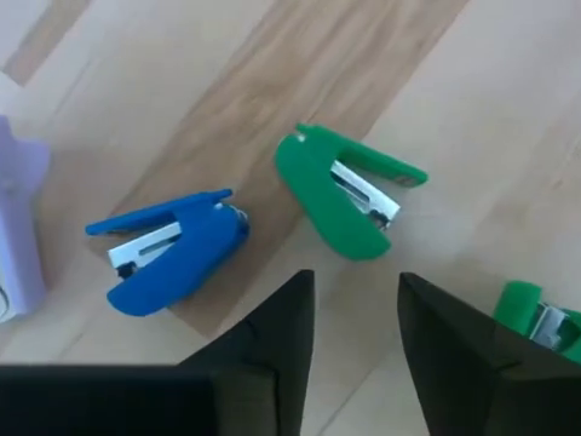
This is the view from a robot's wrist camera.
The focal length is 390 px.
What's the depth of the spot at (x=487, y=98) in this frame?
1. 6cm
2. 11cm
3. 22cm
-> 2.
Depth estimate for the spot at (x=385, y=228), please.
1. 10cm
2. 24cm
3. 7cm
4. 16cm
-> 1.
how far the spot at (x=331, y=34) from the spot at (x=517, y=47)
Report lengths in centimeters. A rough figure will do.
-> 6cm.
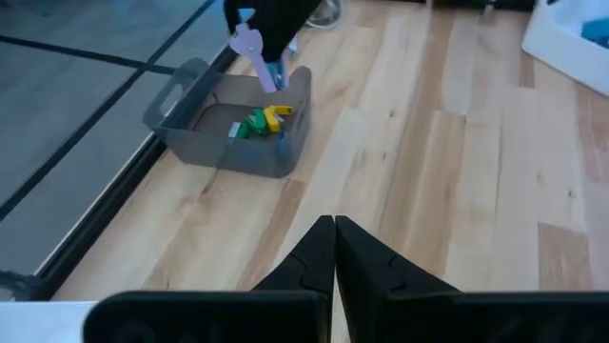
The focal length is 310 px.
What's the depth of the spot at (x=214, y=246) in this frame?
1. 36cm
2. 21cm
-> 1.
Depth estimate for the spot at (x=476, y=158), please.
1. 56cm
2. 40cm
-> 2.
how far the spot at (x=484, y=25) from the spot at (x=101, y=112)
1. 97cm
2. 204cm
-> 2.
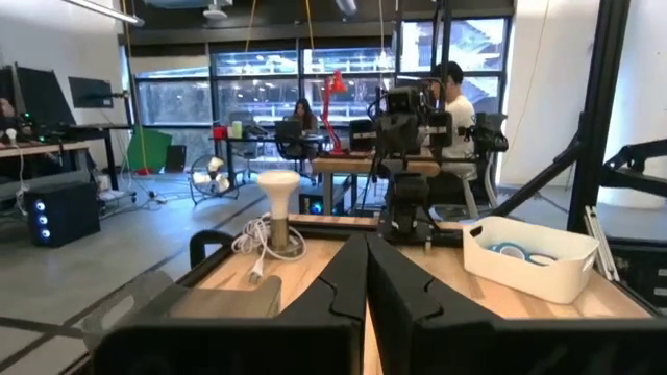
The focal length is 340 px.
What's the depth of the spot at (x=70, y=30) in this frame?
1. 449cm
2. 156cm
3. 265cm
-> 1.
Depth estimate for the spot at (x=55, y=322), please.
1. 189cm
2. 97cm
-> 1.
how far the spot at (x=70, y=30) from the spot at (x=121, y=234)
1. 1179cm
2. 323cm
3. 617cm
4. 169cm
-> 2.
